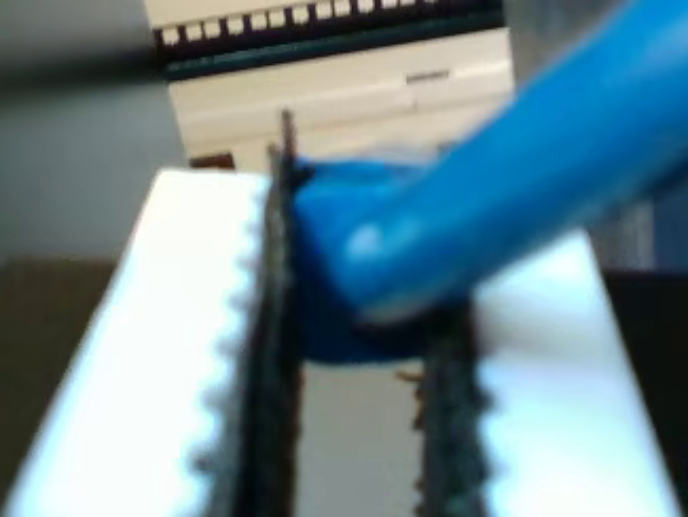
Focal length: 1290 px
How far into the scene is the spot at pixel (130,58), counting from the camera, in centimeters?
Around 56.8 cm.

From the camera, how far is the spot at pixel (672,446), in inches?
Depth: 3.0 in.

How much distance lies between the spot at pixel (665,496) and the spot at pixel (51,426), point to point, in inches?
About 1.4 in, straight-line.

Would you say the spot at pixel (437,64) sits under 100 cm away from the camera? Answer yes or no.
No

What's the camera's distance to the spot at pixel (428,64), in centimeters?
It's roughly 261.9 cm from the lens.

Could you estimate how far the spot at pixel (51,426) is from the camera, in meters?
About 0.077 m.

